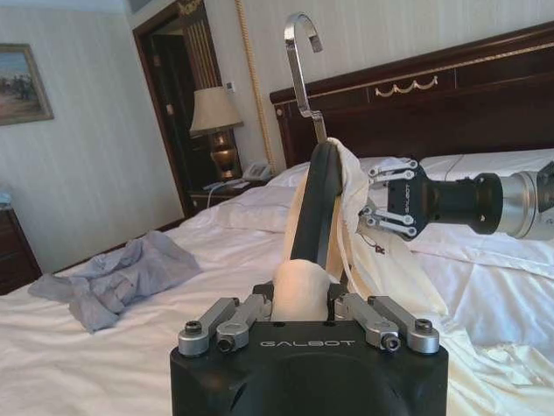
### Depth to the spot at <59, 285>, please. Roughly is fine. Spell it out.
one hundred twenty-one centimetres

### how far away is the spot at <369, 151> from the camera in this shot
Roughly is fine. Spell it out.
two hundred seventeen centimetres

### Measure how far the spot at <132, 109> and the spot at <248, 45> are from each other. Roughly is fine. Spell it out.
one hundred sixty-one centimetres

